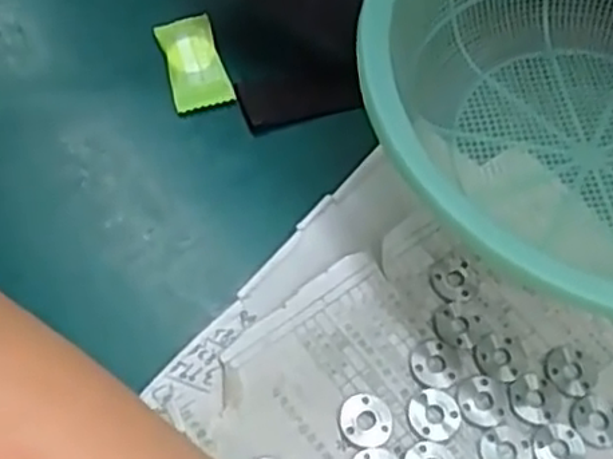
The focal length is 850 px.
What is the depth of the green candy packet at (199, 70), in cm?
35.0
